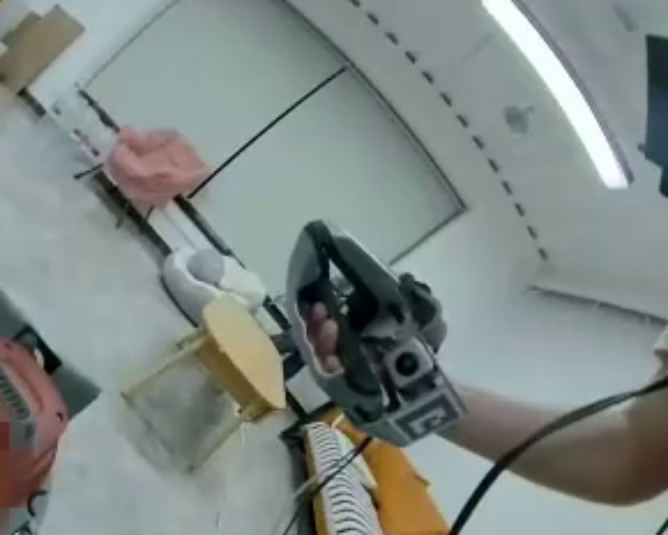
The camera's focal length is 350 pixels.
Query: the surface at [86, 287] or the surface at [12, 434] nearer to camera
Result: The surface at [12, 434]
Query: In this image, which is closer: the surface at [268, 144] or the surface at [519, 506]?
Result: The surface at [519, 506]
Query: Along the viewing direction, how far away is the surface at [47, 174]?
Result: Approximately 1.99 m
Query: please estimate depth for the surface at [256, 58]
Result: Approximately 3.41 m
